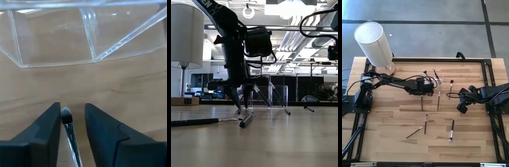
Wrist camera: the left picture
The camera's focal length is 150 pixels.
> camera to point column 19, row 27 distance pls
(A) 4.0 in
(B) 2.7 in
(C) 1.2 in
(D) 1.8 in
(A) 4.0 in
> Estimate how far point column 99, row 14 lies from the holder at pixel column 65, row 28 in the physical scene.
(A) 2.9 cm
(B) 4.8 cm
(A) 2.9 cm
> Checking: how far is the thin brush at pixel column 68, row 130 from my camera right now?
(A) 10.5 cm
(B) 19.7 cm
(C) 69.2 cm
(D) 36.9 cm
(A) 10.5 cm
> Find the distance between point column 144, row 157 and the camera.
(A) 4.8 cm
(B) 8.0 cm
(A) 4.8 cm
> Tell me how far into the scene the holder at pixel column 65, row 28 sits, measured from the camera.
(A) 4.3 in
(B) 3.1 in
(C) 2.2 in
(A) 4.3 in
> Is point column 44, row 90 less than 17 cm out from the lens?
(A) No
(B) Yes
(B) Yes
